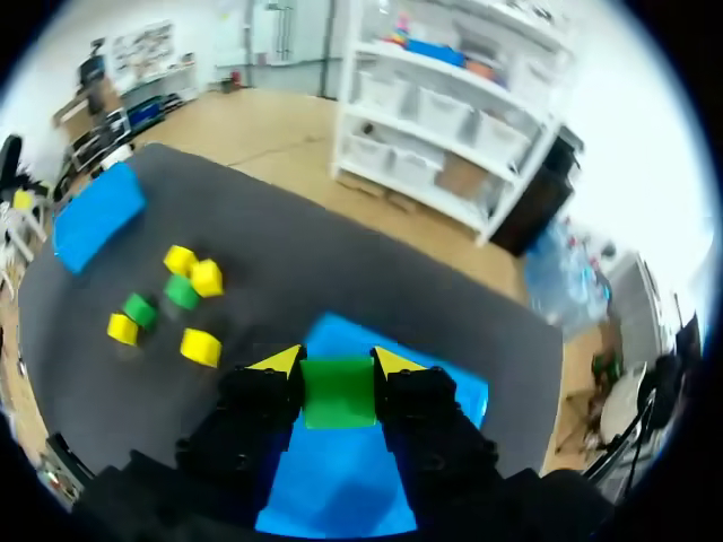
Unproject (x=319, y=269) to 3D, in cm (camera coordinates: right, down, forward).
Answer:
(-3.7, 0.7, 30.8)

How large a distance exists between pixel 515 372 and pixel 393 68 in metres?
1.810

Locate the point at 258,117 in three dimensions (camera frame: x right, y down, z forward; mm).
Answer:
(-1032, -1685, 2240)

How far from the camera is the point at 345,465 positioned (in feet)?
0.562

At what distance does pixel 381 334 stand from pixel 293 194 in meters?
0.268

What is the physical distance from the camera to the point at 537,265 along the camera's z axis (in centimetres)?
121.5

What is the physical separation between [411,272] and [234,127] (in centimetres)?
267.7

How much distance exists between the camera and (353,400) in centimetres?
9.7

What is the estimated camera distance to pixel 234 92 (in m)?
2.951

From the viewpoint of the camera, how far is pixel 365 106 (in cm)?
119.1

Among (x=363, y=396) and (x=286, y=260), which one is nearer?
(x=363, y=396)

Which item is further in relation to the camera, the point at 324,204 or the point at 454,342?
the point at 324,204

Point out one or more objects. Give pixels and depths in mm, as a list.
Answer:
- green cube [340,391]: 98 mm

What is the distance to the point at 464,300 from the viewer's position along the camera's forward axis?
0.304 m

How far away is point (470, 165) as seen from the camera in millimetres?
1247

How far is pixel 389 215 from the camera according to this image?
148.6 cm

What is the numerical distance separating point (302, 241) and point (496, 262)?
4.844 ft

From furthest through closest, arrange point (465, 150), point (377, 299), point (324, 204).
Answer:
1. point (324, 204)
2. point (465, 150)
3. point (377, 299)
